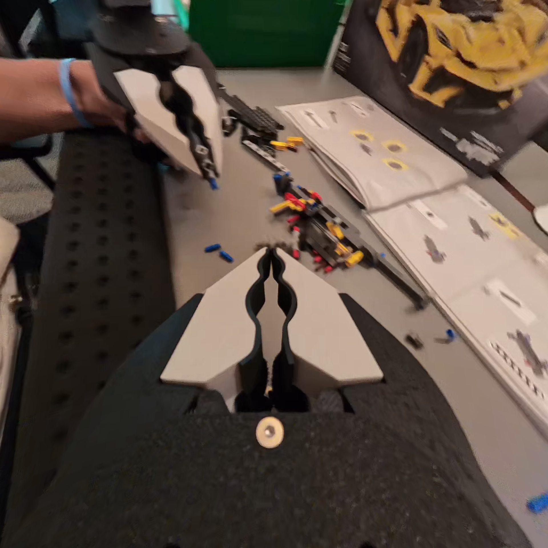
Prompt: Please give distance of point column 126, row 374 from point column 362, row 46. (in cm) Just the number.
Response: 60.9

Prompt: How far does the camera sit from point column 458, row 272, in cm? Just the number.
Response: 26.3

Prompt: Which is nearer in depth, point column 308, row 485 or point column 353, row 255?
Response: point column 308, row 485

Prompt: quick check: point column 126, row 374 or point column 362, row 46 closer to cam?
Response: point column 126, row 374

Prompt: Need to know the nearer one: point column 305, row 292 or point column 156, row 256.
Response: point column 305, row 292

Prompt: How far is point column 308, row 485 away from point column 156, row 256, in cm? Just the number.
Response: 21.4

